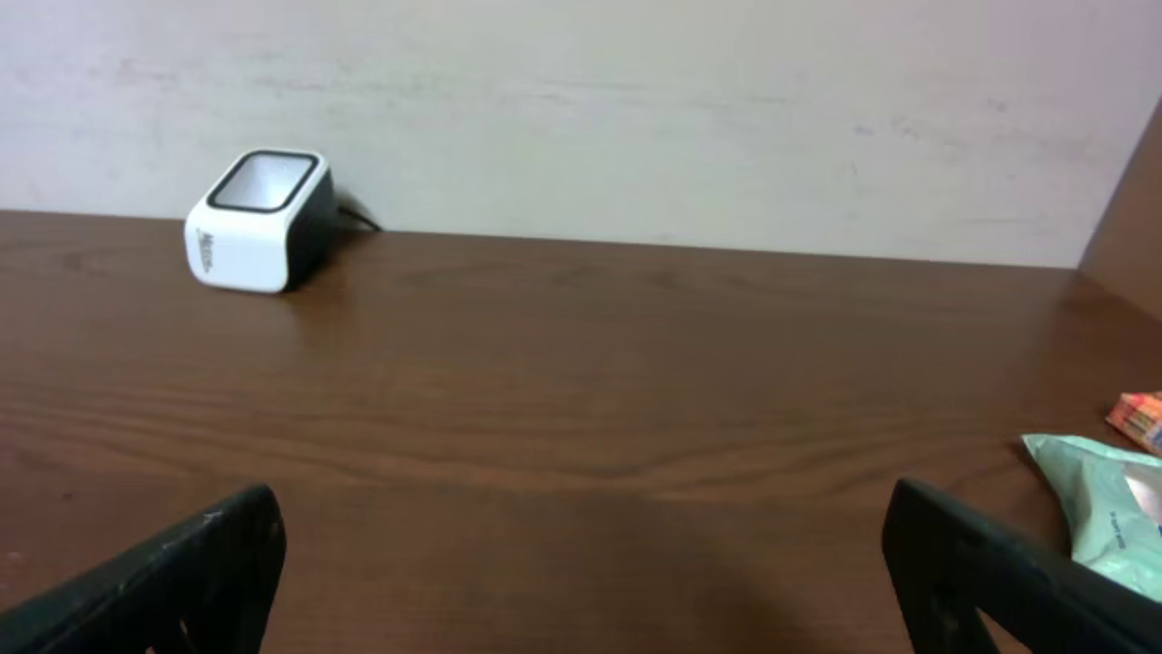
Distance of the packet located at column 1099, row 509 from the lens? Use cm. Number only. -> 29.5
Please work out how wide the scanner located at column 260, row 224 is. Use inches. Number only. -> 4.8
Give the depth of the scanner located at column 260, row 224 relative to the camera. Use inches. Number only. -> 18.1
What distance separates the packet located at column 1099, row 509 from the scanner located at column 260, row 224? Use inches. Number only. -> 22.3
